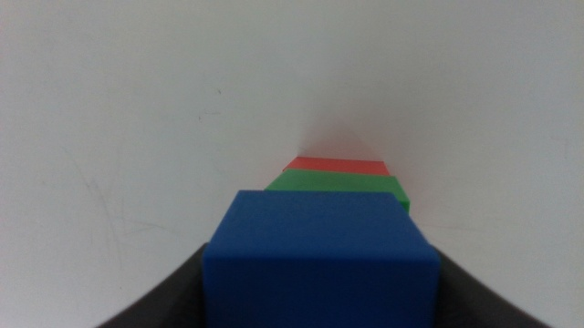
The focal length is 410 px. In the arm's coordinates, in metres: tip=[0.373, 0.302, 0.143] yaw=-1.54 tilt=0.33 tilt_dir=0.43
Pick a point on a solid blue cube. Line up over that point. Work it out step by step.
Solid blue cube: at (321, 260)
Spot straight below the gripper: (311, 277)
Offset right in the image: about 0.004 m
Offset up in the image: about 0.012 m
Image right, in the arm's axes = (cos(yaw), sin(yaw)) = (cos(-1.54), sin(-1.54)) = (0.031, -1.000)
Image up, in the arm's axes = (-sin(yaw), cos(yaw)) = (1.000, 0.031)
Move = offset right * image right + offset up * image up = 0.004 * (0.031, -1.000) + 0.012 * (1.000, 0.031) = (0.012, -0.004) m
Goal = tip + move = (0.373, 0.302) + (0.012, -0.004) = (0.385, 0.298) m
Distance to move = sqrt(0.012^2 + (-0.004)^2) = 0.013 m
Already lined up (within 0.02 m)? 0.013 < 0.02, so yes
